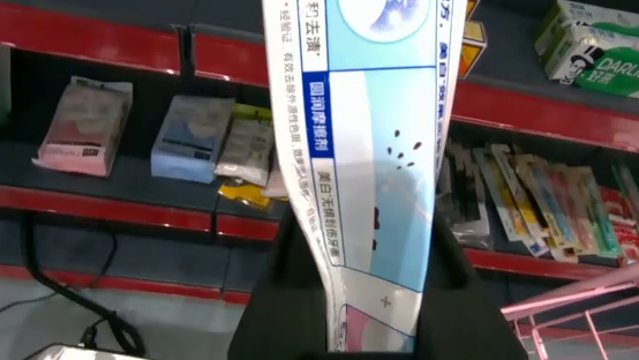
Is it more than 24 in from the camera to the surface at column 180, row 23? no
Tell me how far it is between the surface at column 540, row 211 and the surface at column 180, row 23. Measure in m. 0.798 m
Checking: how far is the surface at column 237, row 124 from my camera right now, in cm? 82.0 cm
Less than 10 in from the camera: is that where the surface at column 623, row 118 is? no
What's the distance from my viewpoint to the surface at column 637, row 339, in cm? 115.0 cm
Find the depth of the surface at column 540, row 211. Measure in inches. 32.7 in
